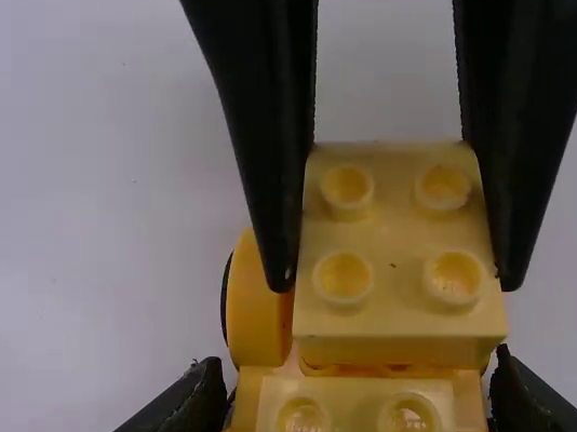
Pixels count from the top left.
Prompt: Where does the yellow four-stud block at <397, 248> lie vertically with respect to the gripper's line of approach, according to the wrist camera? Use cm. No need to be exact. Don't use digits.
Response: Up by four centimetres

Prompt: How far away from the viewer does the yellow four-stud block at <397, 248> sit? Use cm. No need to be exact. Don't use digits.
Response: Seven centimetres

